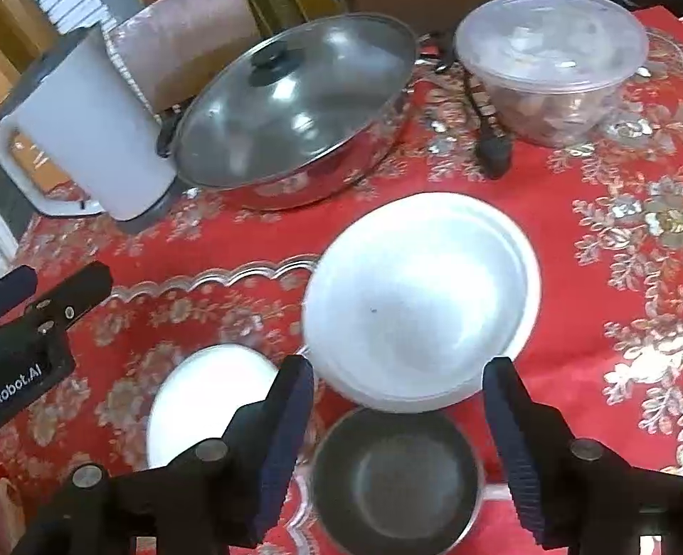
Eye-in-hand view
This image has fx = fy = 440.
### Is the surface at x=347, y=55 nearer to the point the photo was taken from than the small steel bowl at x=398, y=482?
No.

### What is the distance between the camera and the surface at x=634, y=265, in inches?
10.6 in.

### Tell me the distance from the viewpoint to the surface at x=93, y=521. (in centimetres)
5.7 cm.

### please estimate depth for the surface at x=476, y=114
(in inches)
15.8 in.

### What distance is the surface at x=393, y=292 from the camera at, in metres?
0.322 m.

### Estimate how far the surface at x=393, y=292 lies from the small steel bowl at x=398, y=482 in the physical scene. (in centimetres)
13.7 cm.

